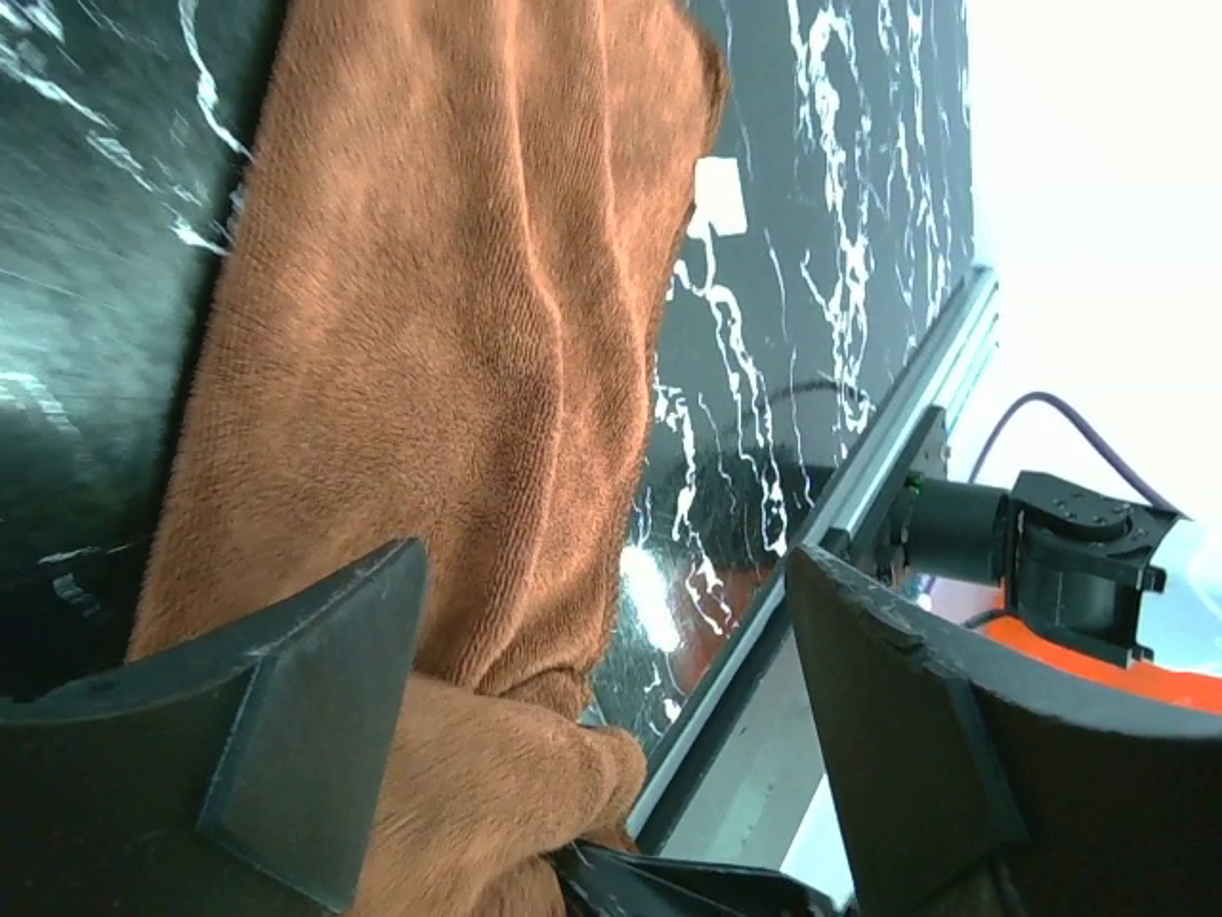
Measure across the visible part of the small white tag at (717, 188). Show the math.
True size: about 2.9 cm
Opposite edges: (717, 157), (717, 235)
Size in pixels = 235 - 157 = 78 px
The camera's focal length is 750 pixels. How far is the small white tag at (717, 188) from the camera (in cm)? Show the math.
Distance from the camera = focal length * true size / size in pixels = 750 * 2.9 / 78 = 27.9 cm
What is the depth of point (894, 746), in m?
0.097
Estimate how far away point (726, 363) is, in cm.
30.3
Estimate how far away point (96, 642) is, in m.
0.135
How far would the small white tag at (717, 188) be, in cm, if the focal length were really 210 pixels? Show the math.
Distance from the camera = focal length * true size / size in pixels = 210 * 2.9 / 78 = 7.8 cm
